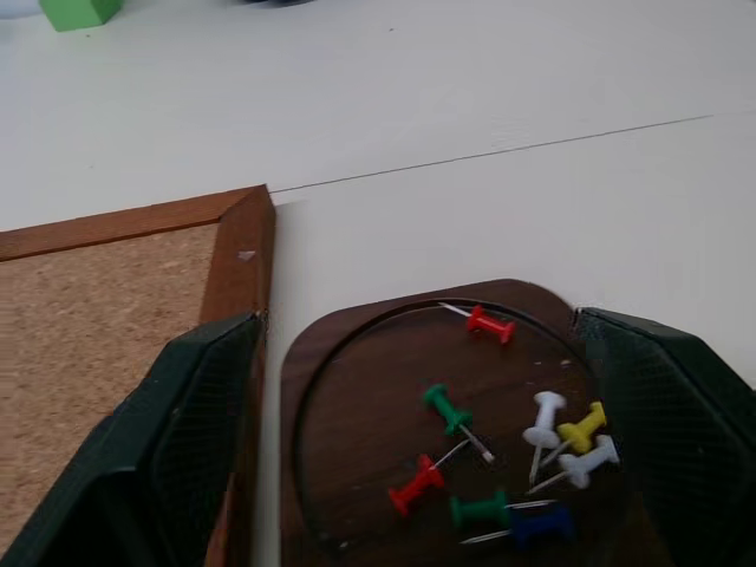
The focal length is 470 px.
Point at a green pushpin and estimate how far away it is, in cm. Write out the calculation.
Pixel: (457, 419)
Endpoints: (428, 389), (491, 461)
Span in pixels = √((491 - 428)² + (461 - 389)²) = 96 px
Actual span ≈ 2.5 cm
Distance = focal length × actual span / span in pixels = 470 × 2.5 / 96 = 12.2 cm
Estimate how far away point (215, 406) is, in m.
0.074
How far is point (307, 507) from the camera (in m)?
0.117
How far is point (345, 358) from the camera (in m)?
0.144
